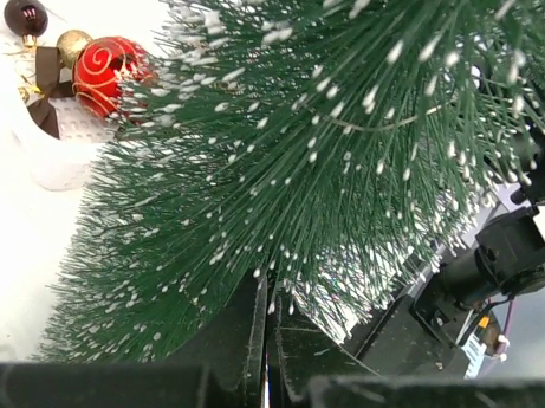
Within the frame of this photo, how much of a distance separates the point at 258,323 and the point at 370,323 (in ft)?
1.44

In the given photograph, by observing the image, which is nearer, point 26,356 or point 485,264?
point 26,356

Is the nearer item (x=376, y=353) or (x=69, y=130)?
(x=69, y=130)

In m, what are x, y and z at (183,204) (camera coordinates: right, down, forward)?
(-0.028, 0.000, 0.146)

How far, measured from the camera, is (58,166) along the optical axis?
0.36m

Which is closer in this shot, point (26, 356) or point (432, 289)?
point (26, 356)

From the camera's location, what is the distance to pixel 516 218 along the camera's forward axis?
0.52 m

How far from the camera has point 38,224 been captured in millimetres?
359

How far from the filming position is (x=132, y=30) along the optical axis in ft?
1.75

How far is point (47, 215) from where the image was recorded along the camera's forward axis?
0.37m

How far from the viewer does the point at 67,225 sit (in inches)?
14.67

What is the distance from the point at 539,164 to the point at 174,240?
0.28 m

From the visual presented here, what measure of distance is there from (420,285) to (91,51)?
458 millimetres

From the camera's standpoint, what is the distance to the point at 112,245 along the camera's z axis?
0.16m

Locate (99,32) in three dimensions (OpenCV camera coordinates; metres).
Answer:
(-0.189, -0.187, 0.508)

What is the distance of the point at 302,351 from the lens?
0.273ft

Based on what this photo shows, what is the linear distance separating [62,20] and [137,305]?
0.43m
